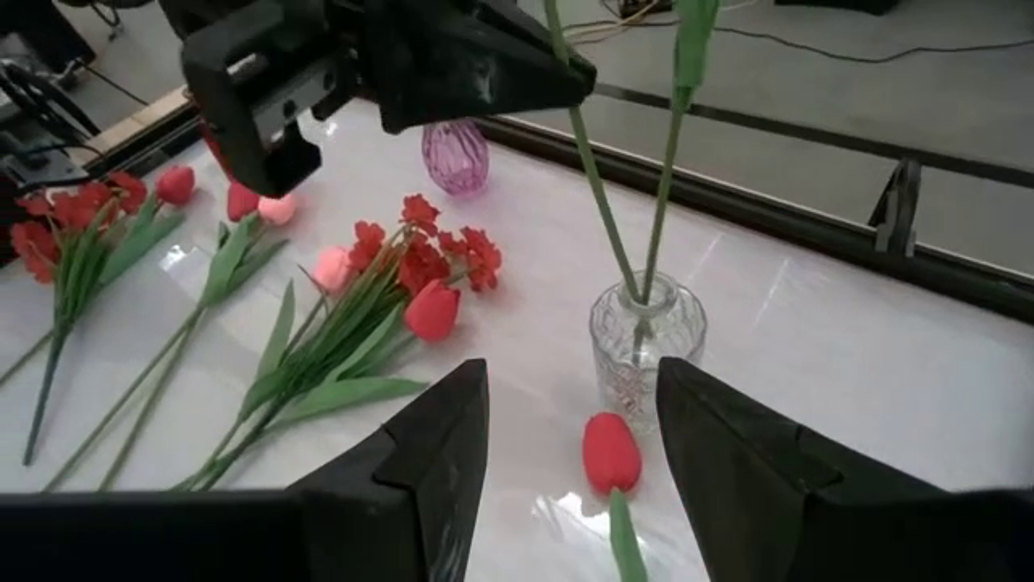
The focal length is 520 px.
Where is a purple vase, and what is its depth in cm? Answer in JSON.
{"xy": [453, 157], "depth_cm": 47.3}
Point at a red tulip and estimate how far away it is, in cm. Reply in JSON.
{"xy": [609, 453], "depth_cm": 29.6}
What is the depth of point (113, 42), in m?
3.428
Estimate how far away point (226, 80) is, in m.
0.149
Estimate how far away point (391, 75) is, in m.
0.197
